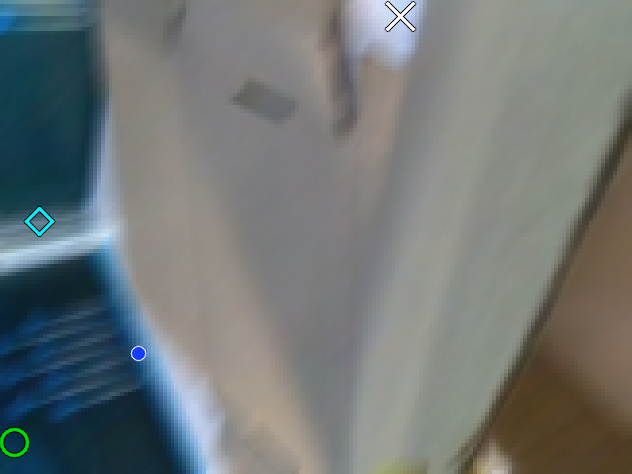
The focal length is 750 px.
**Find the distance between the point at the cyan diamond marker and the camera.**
36.8 inches

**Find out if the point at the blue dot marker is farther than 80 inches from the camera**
nope

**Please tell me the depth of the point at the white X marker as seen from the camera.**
13.4 inches

